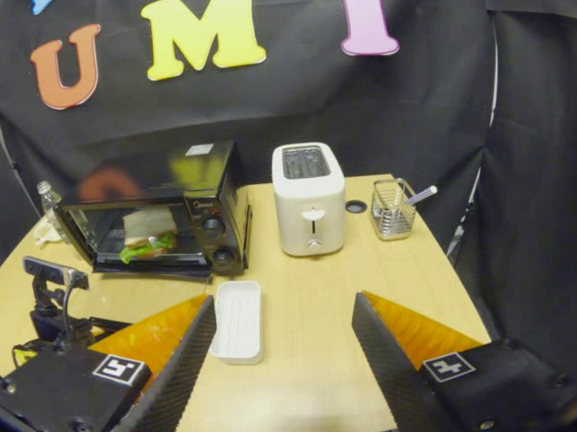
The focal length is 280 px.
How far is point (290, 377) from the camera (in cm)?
30.6
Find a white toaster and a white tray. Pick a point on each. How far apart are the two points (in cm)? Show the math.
White toaster: pixel (309, 187), depth ≈ 45.6 cm
White tray: pixel (236, 344), depth ≈ 35.4 cm
Offset across the image ≈ 28.8 cm
Depth offset = 45.6 - 35.4 = 10.2 cm
Distance = √(offset across the image² + depth offset²) = √(28.8² + 10.2²) = 30.6 cm
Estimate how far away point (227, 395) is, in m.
0.283
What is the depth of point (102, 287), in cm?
47.3
